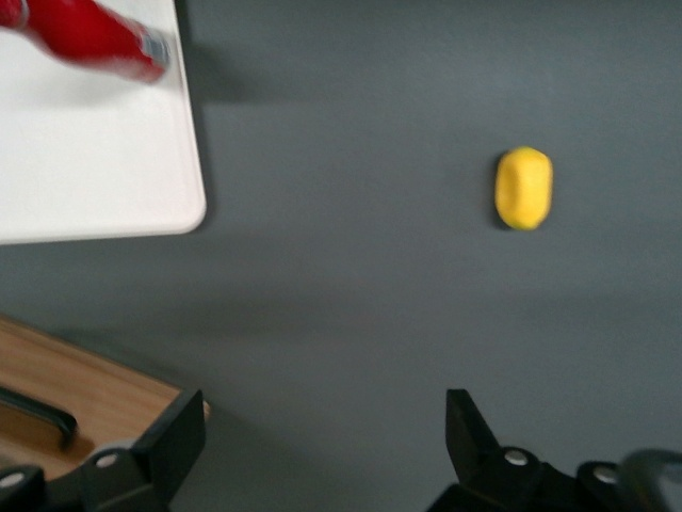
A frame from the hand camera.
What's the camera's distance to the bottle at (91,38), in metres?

0.282 metres

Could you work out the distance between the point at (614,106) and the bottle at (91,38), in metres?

0.468 metres

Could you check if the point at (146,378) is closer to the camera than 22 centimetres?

no

